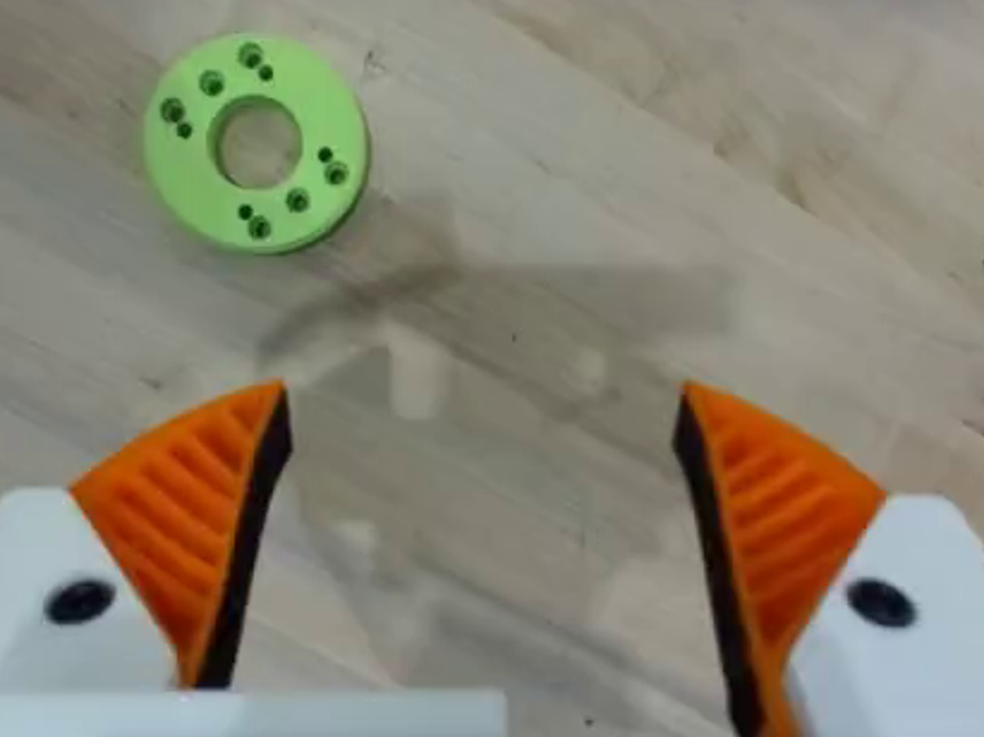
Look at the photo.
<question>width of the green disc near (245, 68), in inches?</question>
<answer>around 3.5 in</answer>
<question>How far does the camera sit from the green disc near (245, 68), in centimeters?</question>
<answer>around 35.1 cm</answer>
